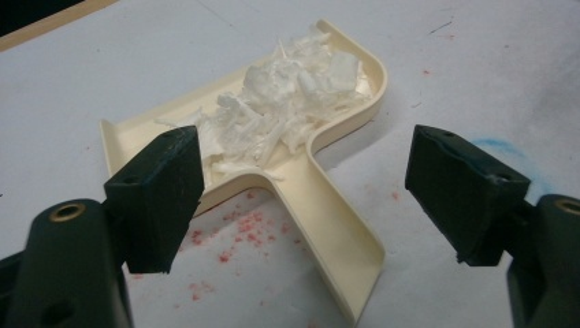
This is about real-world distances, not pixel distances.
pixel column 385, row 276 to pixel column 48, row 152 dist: 0.234 metres
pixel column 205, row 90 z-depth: 0.219 metres
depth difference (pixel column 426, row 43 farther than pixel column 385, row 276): 0.084 metres
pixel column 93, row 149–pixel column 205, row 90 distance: 0.087 metres
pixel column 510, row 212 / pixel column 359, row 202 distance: 0.085 metres
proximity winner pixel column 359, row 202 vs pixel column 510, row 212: pixel column 510, row 212
